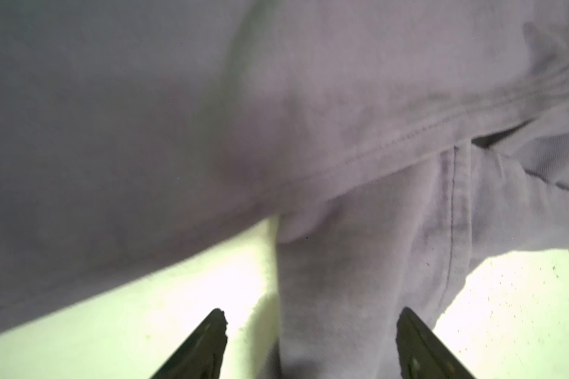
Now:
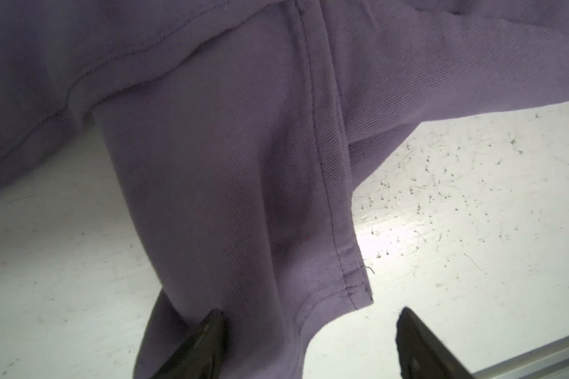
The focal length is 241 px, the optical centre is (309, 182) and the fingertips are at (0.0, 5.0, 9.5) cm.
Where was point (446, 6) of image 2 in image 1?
[539, 174]
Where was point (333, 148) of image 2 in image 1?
[462, 262]
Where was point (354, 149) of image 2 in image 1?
[472, 264]
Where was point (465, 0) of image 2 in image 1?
[543, 170]
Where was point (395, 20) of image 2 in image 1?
[516, 178]
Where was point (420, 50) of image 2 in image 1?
[528, 206]
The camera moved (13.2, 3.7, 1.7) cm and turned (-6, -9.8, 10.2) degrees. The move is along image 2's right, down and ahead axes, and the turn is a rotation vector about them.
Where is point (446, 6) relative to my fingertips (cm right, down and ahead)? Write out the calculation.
Same point in image 1: (539, 174)
Lens distortion: small
With the camera's turn undone = (539, 174) rotated by (6, 9.8, -10.2) degrees = (631, 89)
Shift in x = 631 − 446 = 185 px
Pixels from centre = 631 − 309 = 322 px
Depth = (focal length × move right − pixels from centre × move ahead) ÷ shift = (241 × 13.2 − 322 × 1.7) ÷ 185 = (3181.2 − 547.4) ÷ 185 = 2633.8 ÷ 185 = 14.2 cm
Right of the camera ≈ 8.1 cm
Down from the camera ≈ -9.8 cm
From the fingertips = (right, down, depth) − fingertips = (8.1, -9.8, 14.2) − (0.0, 5.0, 9.5) = (8.1, -14.8, 4.7) cm
Would the fingertips close on that exact spot? no
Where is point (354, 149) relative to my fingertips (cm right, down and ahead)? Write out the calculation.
Same point in image 1: (472, 264)
Lens distortion: small
With the camera's turn undone = (472, 264) rotated by (6, 9.8, -10.2) degrees = (547, 209)
Shift in x = 547 − 354 = 193 px
Pixels from centre = 547 − 309 = 238 px
Depth = (focal length × move right − pixels from centre × move ahead) ÷ shift = (241 × 13.2 − 238 × 1.7) ÷ 193 = (3181.2 − 404.6) ÷ 193 = 2776.6 ÷ 193 = 14.4 cm
Right of the camera = (x − centre x) × depth ÷ focal length = (354 − 309) × 14.4 ÷ 241 = 2.7 cm
Down from the camera = (y − centre y) × depth ÷ focal length = (149 − 182) × 14.4 ÷ 241 = -2.0 cm
From the fingertips = (right, down, depth) − fingertips = (2.7, -2.0, 14.4) − (0.0, 5.0, 9.5) = (2.7, -7.0, 4.9) cm
Would the fingertips close on that exact spot? no
